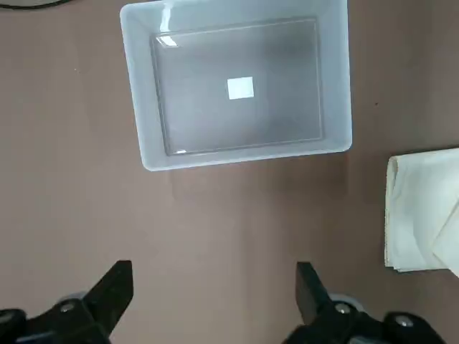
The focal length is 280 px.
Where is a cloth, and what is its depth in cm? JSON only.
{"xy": [423, 179], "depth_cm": 51.6}
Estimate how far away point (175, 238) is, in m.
0.558
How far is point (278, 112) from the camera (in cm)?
51.8
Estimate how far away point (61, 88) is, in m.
0.514
